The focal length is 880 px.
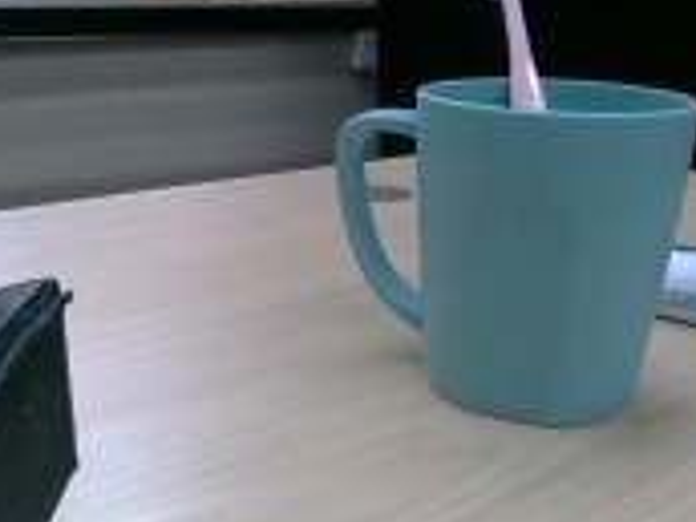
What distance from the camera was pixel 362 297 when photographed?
390mm

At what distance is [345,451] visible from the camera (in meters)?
0.26

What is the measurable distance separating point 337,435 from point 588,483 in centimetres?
7.6

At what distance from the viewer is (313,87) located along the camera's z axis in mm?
1833

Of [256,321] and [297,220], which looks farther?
[297,220]

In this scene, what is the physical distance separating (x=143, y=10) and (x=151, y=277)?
0.92 metres

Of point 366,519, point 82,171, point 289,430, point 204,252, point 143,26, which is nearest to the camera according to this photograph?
point 366,519

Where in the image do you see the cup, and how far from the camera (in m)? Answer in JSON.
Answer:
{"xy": [544, 248], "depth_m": 0.258}

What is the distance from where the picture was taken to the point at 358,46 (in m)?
1.86

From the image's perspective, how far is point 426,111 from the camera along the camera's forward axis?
0.886 ft

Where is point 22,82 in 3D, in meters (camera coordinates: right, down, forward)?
(-0.548, -0.299, 1.456)

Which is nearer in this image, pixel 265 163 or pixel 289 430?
pixel 289 430

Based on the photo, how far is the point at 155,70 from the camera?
159.8 centimetres

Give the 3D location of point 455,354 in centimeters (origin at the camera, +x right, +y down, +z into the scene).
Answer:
(3.4, 3.0, 28.6)

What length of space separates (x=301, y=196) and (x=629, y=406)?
30.8 cm

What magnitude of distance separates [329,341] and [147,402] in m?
0.08

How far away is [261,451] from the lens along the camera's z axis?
10.30 inches

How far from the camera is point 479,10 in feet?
4.83
